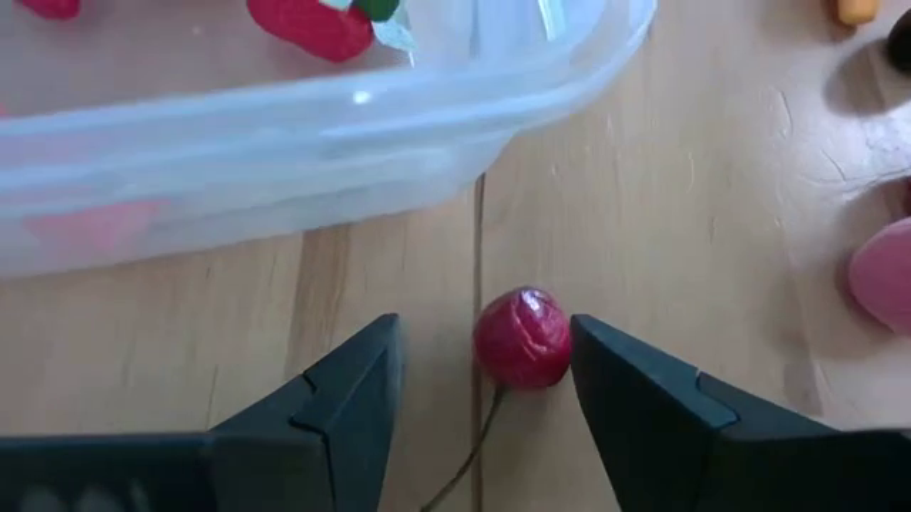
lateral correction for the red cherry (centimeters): right: 0.4
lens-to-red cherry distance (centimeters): 9.6
